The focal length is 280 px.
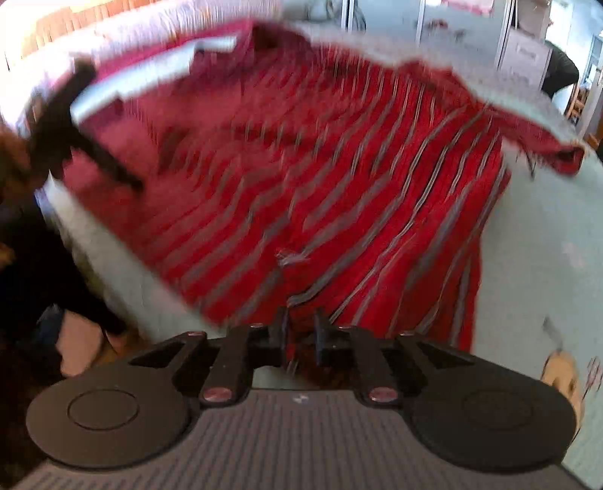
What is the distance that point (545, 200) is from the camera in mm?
288

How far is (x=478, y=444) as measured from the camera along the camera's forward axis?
0.036 metres

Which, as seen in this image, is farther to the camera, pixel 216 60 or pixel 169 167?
pixel 216 60

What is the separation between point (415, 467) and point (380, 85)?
0.537 m

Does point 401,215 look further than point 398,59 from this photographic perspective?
No

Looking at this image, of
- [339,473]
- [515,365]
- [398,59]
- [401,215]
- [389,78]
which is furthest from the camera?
[398,59]

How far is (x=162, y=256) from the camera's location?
0.741ft

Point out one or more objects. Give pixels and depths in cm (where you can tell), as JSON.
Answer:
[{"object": "pale bedsheet", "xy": [534, 245], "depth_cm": 23.6}, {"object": "doorway", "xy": [563, 30]}]

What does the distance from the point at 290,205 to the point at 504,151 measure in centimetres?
39.1

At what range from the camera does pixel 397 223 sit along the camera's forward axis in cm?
24.1

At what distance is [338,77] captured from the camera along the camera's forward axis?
18.65 inches

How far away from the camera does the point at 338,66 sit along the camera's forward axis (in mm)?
483

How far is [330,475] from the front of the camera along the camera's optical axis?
1.40 inches

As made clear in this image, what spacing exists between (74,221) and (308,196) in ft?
0.983

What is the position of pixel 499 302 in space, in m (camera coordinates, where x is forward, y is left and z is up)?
(0.196, -0.166, -0.043)

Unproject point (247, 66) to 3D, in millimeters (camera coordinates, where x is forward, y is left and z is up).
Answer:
(522, 133, 418)

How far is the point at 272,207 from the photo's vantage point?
252 mm

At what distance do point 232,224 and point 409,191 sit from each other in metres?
0.177
